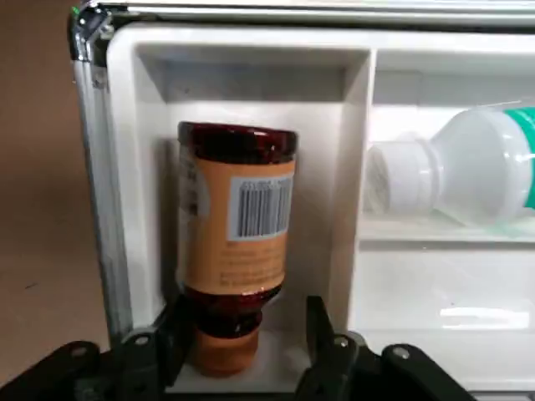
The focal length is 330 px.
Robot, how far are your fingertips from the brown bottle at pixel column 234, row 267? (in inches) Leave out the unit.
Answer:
2.0
